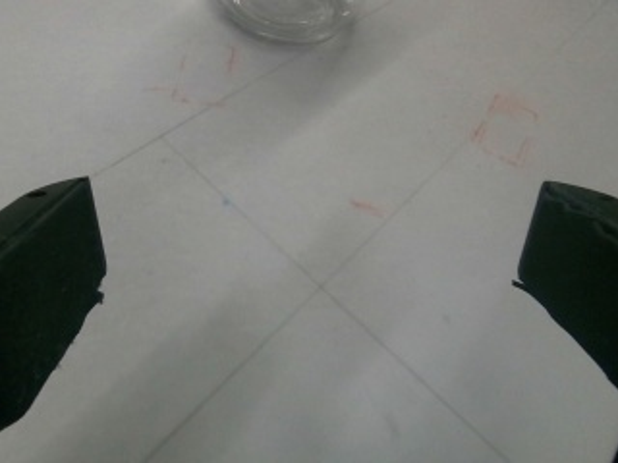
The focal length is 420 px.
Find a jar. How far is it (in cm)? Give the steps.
Location: (292, 18)
Edges: (234, 22), (348, 22)
Size in pixels = 348 - 234 = 114 px
True size: about 6.3 cm
Depth = focal length * true size / size in pixels = 420 * 6.3 / 114 = 23.2 cm
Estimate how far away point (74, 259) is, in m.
0.08
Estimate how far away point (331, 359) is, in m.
0.14
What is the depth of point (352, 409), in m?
0.13
